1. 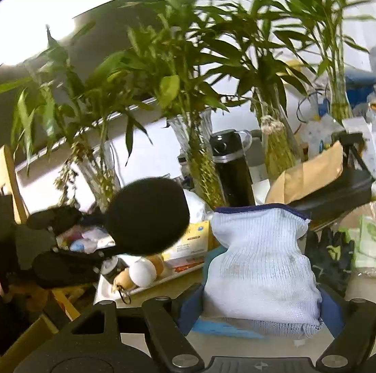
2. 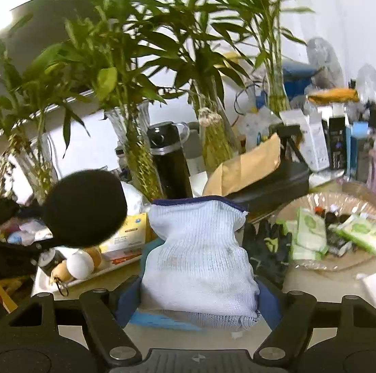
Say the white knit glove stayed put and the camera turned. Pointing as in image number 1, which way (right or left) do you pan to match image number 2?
Right.
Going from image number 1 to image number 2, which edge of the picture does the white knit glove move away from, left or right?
Right.
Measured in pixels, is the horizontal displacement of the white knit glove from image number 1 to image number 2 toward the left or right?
Left.
